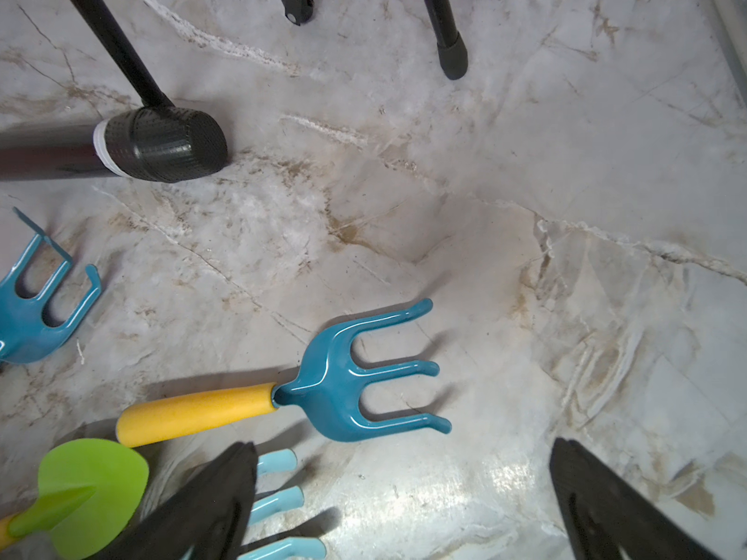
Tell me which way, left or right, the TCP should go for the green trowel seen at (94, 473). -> left
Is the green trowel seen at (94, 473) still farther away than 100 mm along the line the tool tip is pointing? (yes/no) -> no
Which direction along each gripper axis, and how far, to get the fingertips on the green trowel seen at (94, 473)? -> left 219 mm; down 124 mm; forward 75 mm
